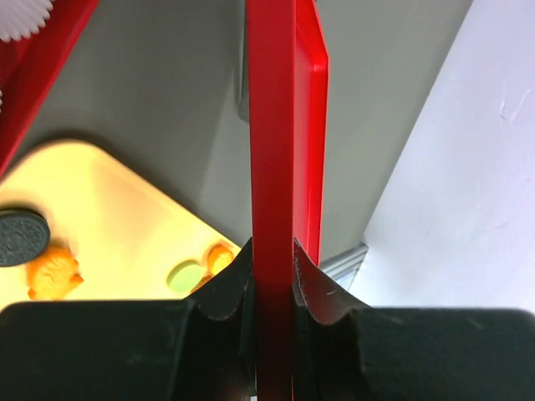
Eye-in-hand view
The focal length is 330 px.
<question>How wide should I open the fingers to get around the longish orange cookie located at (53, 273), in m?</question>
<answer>0.045</answer>
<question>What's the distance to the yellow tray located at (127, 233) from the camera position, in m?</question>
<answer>0.305</answer>
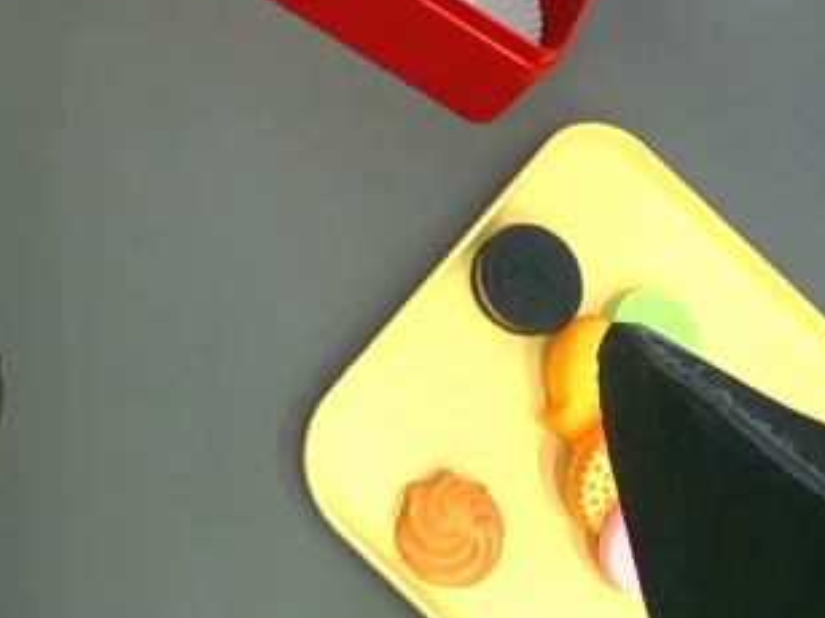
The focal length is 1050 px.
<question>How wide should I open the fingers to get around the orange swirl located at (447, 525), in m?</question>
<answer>0.038</answer>
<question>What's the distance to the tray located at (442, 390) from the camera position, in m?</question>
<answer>0.410</answer>
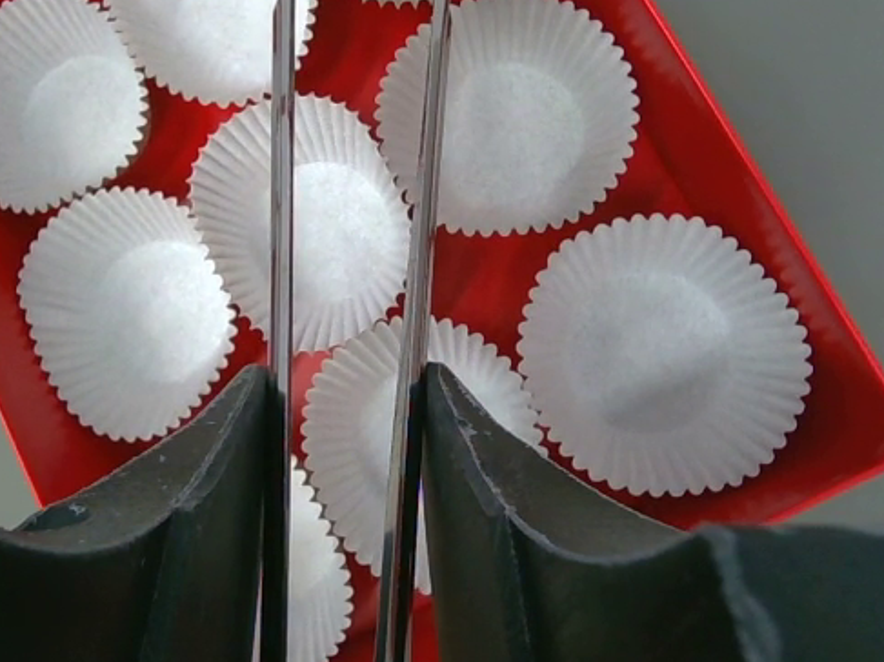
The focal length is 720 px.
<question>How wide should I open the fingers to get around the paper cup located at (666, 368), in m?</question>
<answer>0.071</answer>
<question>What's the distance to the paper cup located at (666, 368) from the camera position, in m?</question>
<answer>0.205</answer>
